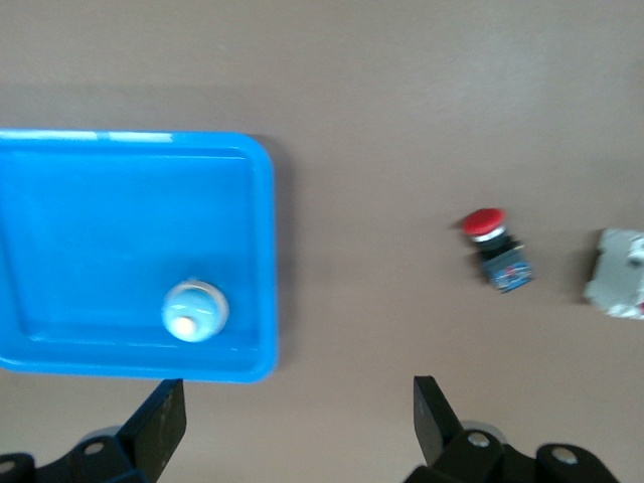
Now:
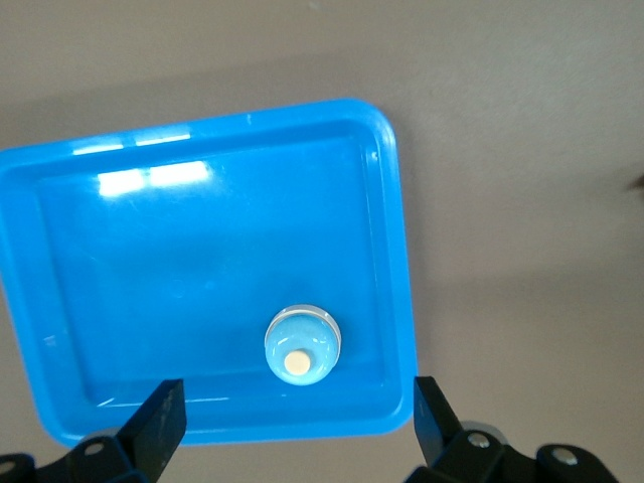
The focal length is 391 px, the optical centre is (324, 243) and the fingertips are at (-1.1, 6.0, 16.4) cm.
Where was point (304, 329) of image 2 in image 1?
[194, 301]
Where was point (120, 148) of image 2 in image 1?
[60, 139]
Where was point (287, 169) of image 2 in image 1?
[192, 177]
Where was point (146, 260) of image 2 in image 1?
[76, 231]
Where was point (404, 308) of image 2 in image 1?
[268, 294]
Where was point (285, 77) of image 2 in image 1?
[196, 102]
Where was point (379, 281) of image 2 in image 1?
[256, 270]
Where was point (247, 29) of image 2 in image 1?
[167, 57]
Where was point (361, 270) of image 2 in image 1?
[244, 260]
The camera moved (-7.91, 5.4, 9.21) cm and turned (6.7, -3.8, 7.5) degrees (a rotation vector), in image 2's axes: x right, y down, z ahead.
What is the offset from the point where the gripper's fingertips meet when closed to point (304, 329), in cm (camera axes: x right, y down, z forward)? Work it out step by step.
In image 1: (194, 301)
Lens distortion: small
Without the rotation = (194, 301) rotated by (-6.7, 3.8, -7.5) degrees = (231, 362)
Disparity in x = 231 - 304 = -73 px
Pixels from centre = 231 - 324 = -93 px
Depth = (focal length × move right - pixels from centre × move ahead) / disparity = (391 × (-7.91) - (-93) × 9.21) / (-73) = (-3092.81 - (-856.53)) / (-73) = -2236.28 / (-73) = 30.6 cm
Right of the camera = (x - centre x) × depth / focal length = (304 - 324) × 30.6 / 391 = -1.6 cm
Down from the camera = (y - centre y) × depth / focal length = (329 - 243) × 30.6 / 391 = 6.7 cm
From the fingertips = (right, down, depth) - fingertips = (-1.6, 6.7, 30.6) - (-1.1, 6.0, 16.4) = (-0.5, 0.7, 14.2) cm
Between the fingers? no
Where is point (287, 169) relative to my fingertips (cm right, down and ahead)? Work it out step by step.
In image 1: (192, 177)
Lens distortion: small
Without the rotation = (192, 177) rotated by (-6.7, 3.8, -7.5) degrees = (217, 240)
Disparity in y = 240 - 169 = 71 px
Pixels from centre = 240 - 243 = -3 px
Depth = (focal length × move down - pixels from centre × move ahead) / disparity = (391 × 5.4 - (-3) × 9.21) / 71 = (2111.4 - (-27.63)) / 71 = 2139.03 / 71 = 30.1 cm
Right of the camera = (x - centre x) × depth / focal length = (287 - 324) × 30.1 / 391 = -2.8 cm
Down from the camera = (y - centre y) × depth / focal length = (169 - 243) × 30.1 / 391 = -5.7 cm
From the fingertips = (right, down, depth) - fingertips = (-2.8, -5.7, 30.1) - (-1.1, 6.0, 16.4) = (-1.7, -11.7, 13.7) cm
Between the fingers? no
